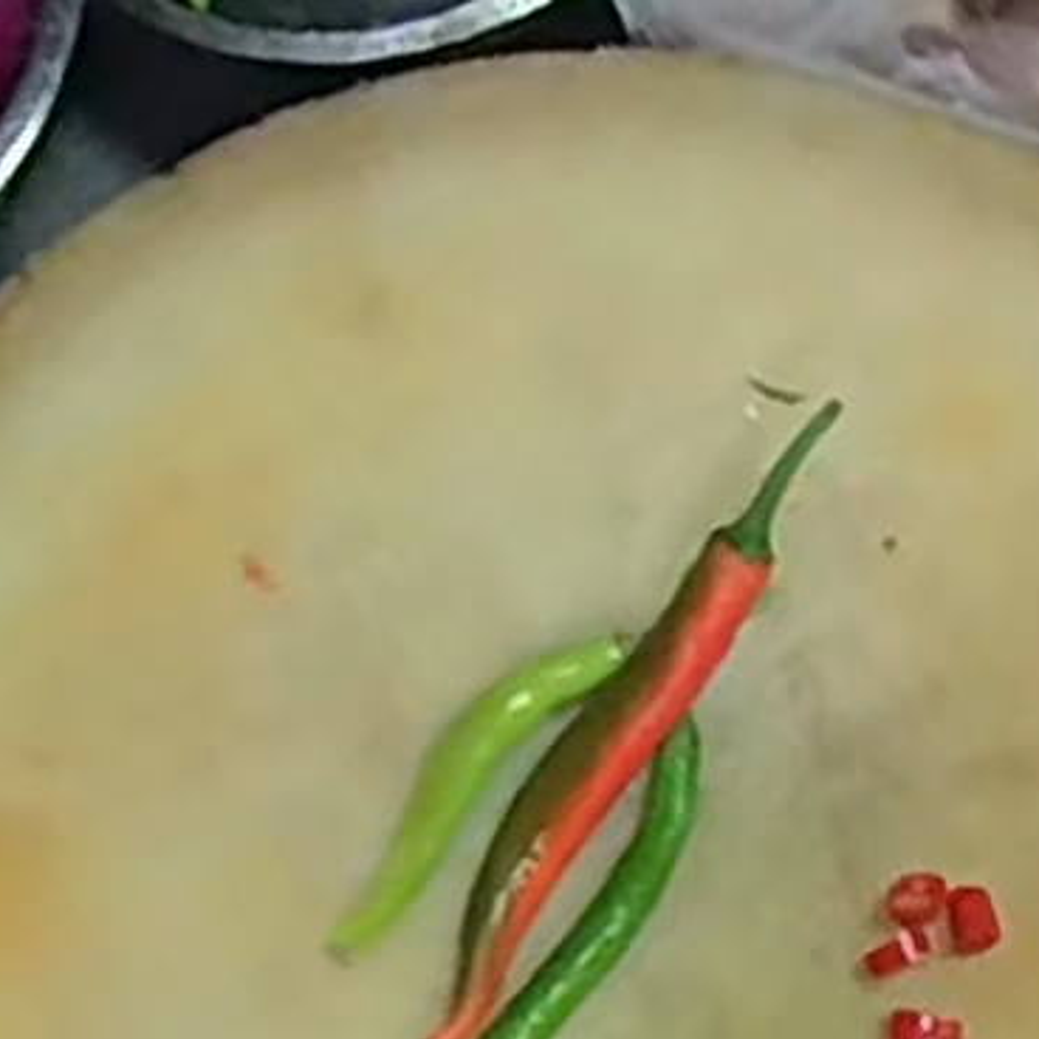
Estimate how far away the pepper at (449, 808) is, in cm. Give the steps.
Opposite edges: (610, 634), (331, 953)
True size ≈ 10.1 cm
Size in the image = sqrt((610 - 331)^2 + (953 - 634)^2) = 424 px
Focal length ≈ 1870 px
Depth = focal length * true size / size in the image = 1870 * 10.1 / 424 = 44.5 cm
